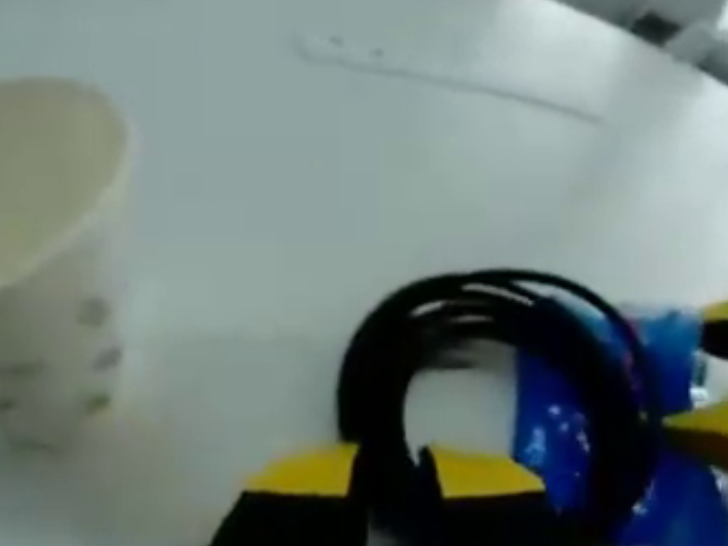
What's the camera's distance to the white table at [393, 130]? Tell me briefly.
Looking through the camera, the white table at [393, 130] is about 0.260 metres away.
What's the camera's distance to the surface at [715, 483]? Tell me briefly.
Looking through the camera, the surface at [715, 483] is about 0.125 metres away.
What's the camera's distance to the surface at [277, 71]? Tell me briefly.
Looking through the camera, the surface at [277, 71] is about 0.278 metres away.
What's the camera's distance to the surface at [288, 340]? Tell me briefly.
Looking through the camera, the surface at [288, 340] is about 0.153 metres away.
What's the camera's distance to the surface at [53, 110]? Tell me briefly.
Looking through the camera, the surface at [53, 110] is about 0.085 metres away.
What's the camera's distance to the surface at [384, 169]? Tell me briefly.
Looking through the camera, the surface at [384, 169] is about 0.231 metres away.
